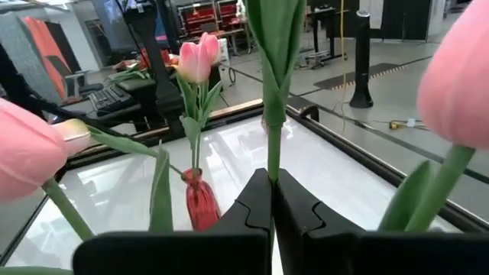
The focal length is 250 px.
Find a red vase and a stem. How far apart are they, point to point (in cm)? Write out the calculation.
Red vase: pixel (204, 212), depth ~ 43.1 cm
Stem: pixel (461, 153), depth ~ 5.9 cm
Offset in the image plane ~ 18.0 cm
Depth offset = 43.1 - 5.9 = 37.2 cm
Distance = sqrt(offset in the image plane**2 + depth offset**2) = sqrt(18.0**2 + 37.2**2) = 41.3 cm
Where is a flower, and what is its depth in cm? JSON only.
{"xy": [36, 147], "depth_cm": 8.8}
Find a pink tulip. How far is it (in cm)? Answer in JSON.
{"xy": [454, 87], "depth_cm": 5.3}
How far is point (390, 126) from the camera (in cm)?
247.0
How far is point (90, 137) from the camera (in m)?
0.28
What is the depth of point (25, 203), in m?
0.63
